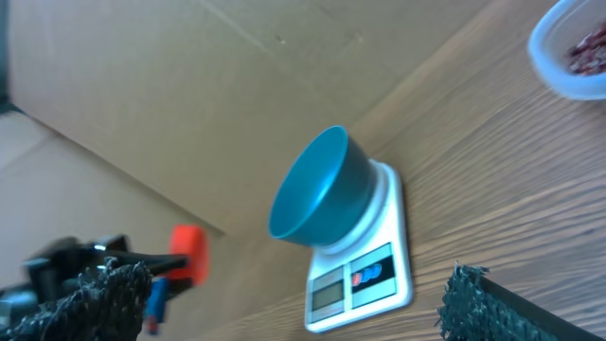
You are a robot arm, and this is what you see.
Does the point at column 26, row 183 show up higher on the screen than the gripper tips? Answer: yes
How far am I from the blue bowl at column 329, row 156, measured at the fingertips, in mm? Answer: 382 millimetres
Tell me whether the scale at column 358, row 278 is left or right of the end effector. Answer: right
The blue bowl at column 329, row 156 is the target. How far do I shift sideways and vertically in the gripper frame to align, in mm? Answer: 41 millimetres right, 106 millimetres down
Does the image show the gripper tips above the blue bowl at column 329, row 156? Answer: no
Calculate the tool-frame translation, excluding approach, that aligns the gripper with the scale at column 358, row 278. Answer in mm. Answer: 63 millimetres right, 181 millimetres down
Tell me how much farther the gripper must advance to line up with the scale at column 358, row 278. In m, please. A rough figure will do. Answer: 0.19 metres
